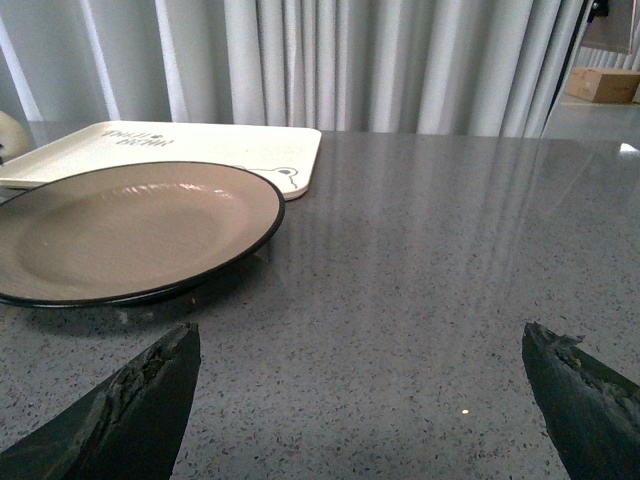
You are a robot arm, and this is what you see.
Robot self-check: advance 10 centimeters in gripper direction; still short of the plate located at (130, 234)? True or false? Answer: true
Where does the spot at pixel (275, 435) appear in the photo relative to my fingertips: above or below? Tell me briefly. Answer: The spot at pixel (275, 435) appears below the fingertips in the photo.
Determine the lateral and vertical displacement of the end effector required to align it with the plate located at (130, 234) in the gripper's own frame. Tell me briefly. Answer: It's 17 centimeters left and 9 centimeters down.
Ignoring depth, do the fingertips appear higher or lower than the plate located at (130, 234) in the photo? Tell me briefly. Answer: The fingertips are lower in the photo.
